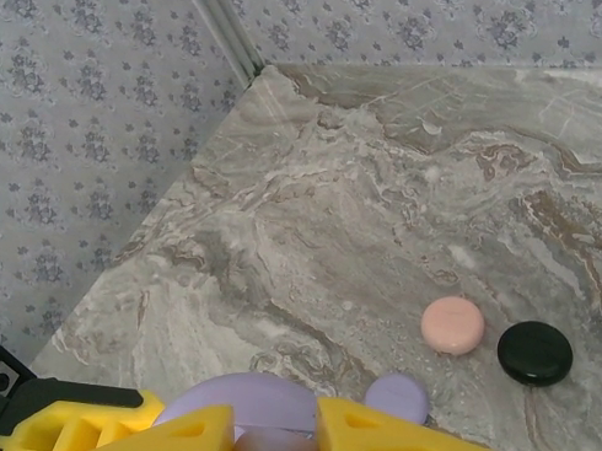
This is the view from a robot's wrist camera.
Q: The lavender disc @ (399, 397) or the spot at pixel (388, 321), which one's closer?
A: The lavender disc @ (399, 397)
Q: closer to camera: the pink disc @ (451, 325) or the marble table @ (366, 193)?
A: The pink disc
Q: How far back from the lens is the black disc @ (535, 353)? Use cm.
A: 35.5 centimetres
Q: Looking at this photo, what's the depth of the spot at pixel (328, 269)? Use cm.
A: 49.9 centimetres
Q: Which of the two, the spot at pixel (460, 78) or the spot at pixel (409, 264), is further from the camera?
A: The spot at pixel (460, 78)
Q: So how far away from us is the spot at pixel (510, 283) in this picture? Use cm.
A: 41.6 centimetres
